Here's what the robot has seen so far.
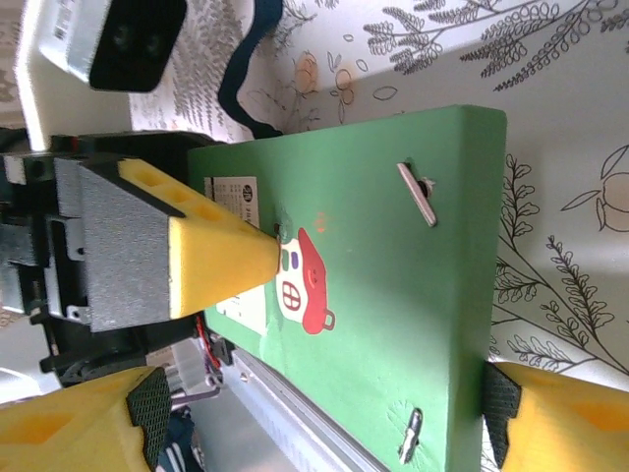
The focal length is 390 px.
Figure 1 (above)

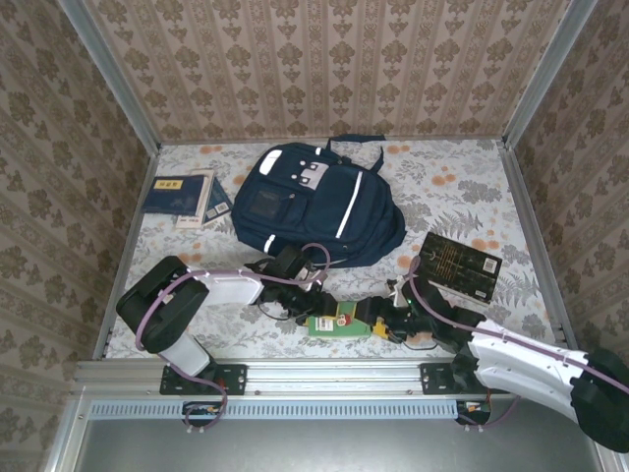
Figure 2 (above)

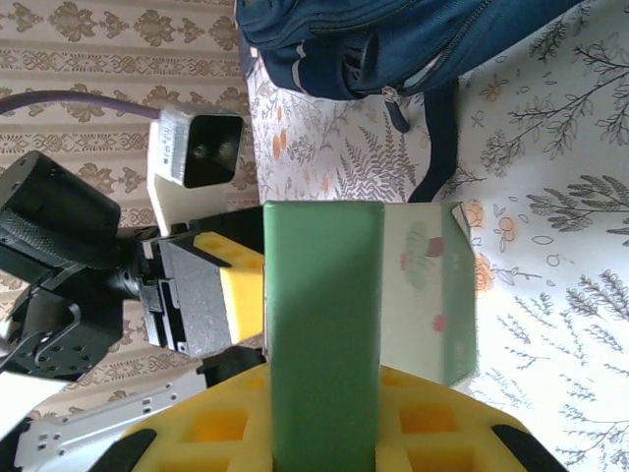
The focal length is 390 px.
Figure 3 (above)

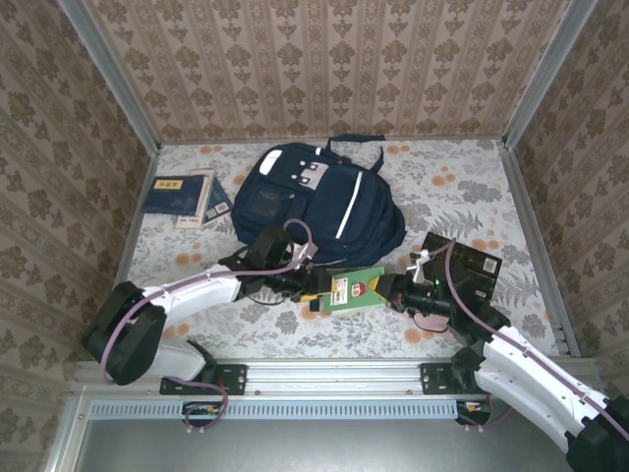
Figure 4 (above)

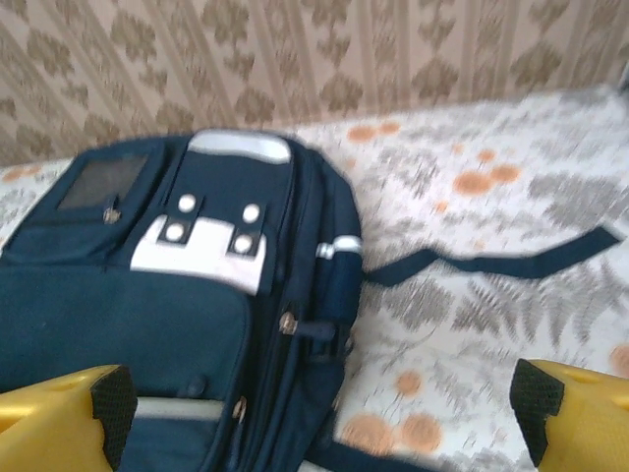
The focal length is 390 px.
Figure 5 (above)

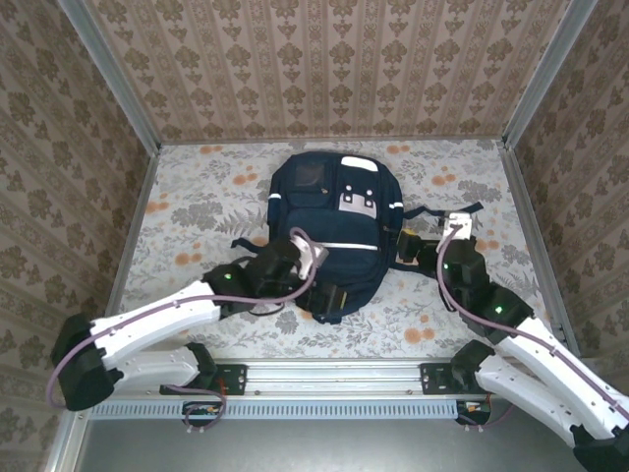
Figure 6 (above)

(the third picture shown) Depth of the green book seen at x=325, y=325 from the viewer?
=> about 2.2 inches
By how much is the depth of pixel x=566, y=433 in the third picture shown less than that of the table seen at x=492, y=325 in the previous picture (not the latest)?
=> 5.5 inches
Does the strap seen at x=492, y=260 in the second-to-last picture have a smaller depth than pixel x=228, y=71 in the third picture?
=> yes
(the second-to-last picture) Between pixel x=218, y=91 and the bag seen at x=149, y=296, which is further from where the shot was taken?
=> pixel x=218, y=91
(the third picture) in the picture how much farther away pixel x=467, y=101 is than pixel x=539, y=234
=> about 1.3 inches
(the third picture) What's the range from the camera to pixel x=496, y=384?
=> about 9.1 inches
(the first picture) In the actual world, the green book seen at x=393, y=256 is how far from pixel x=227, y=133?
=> about 7.6 inches
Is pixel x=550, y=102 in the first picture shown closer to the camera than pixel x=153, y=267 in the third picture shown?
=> yes
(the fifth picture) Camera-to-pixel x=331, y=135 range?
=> about 22.3 inches
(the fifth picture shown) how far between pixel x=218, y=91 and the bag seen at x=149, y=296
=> about 16.6 inches
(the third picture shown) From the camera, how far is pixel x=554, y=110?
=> about 7.0 inches
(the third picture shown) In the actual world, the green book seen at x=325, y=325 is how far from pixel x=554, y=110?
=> about 7.1 inches
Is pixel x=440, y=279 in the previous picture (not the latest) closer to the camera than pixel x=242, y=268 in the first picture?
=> no
